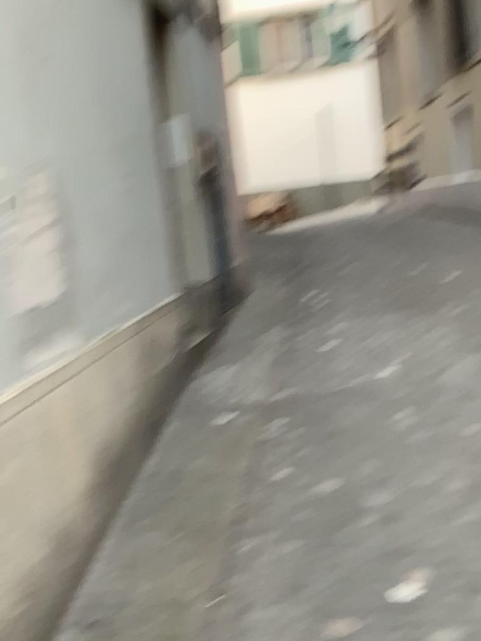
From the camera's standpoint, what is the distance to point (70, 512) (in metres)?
3.29

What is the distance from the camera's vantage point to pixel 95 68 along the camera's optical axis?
4.34m

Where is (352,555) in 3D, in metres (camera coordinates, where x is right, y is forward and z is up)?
(0.37, 3.40, -0.79)

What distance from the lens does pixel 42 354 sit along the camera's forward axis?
3221mm

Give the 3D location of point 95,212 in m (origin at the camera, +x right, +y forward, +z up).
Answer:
(-0.58, 4.10, 0.43)

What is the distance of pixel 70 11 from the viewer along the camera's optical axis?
13.1 feet

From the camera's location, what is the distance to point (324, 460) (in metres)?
4.40

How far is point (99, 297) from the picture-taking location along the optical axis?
405 centimetres

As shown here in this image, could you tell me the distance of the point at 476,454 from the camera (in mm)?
4248

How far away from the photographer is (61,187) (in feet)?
11.9

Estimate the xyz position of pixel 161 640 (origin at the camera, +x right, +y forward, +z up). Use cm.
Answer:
(-23, 293, -93)

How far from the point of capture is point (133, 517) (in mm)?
3882
